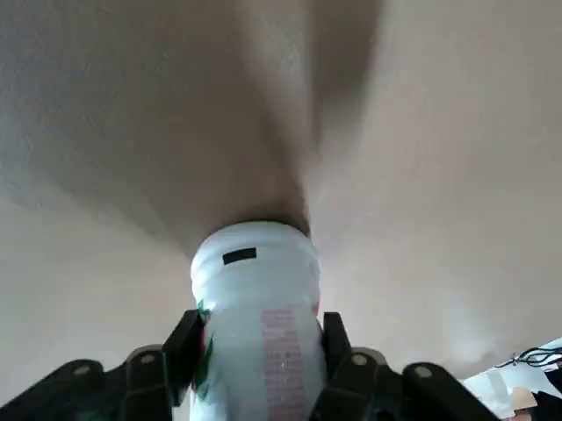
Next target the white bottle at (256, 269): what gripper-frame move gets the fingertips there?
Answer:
Left 2 millimeters, up 31 millimeters, back 14 millimeters
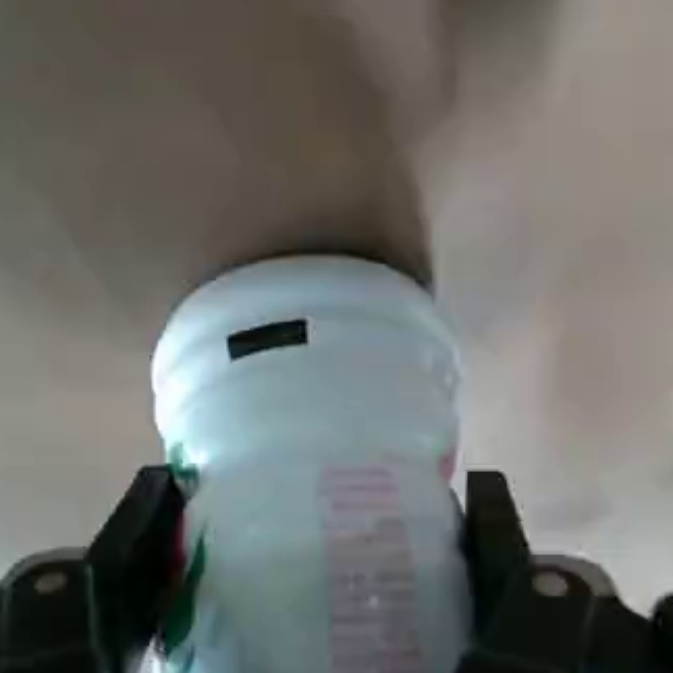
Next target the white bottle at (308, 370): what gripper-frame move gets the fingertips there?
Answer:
Left 2 millimeters, up 31 millimeters, back 15 millimeters
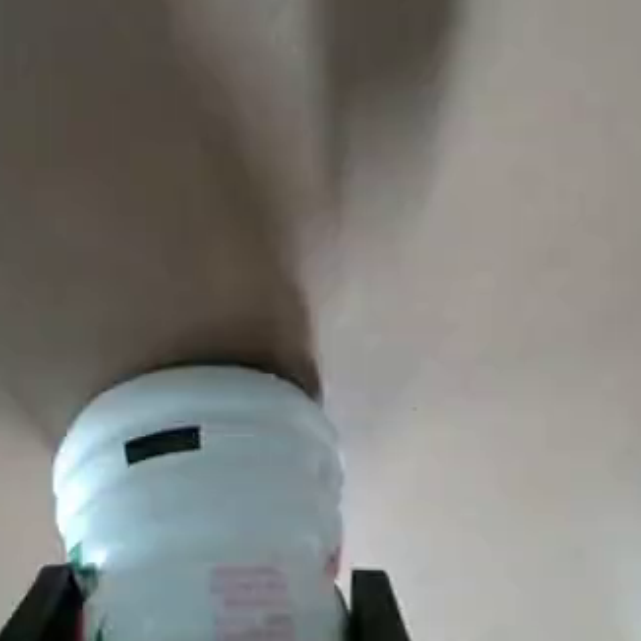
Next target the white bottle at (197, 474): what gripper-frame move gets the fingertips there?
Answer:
Left 3 millimeters, up 31 millimeters, back 15 millimeters
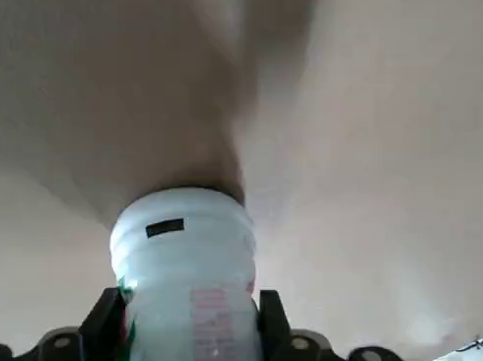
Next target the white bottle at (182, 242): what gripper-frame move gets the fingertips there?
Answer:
Left 3 millimeters, up 30 millimeters, back 13 millimeters
